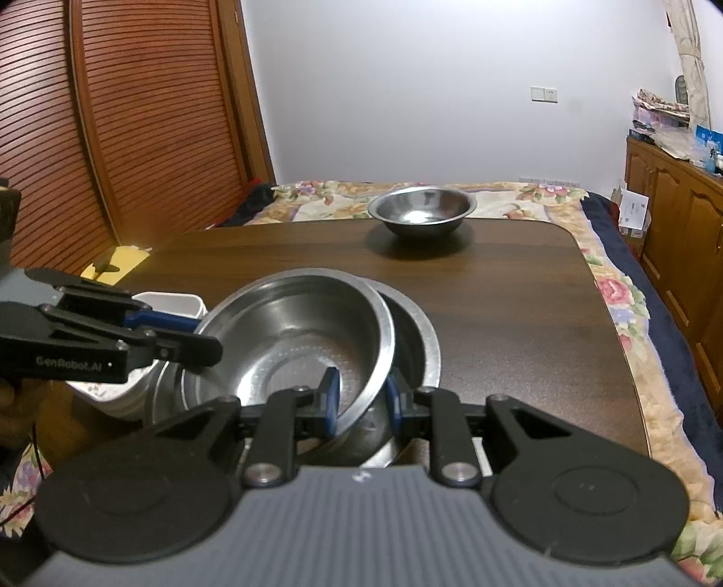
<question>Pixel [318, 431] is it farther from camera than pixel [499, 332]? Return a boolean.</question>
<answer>False</answer>
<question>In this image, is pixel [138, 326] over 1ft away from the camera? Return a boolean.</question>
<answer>False</answer>
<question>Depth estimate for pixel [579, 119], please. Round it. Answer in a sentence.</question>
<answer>Pixel [579, 119] lies at roughly 5ft from the camera.</answer>
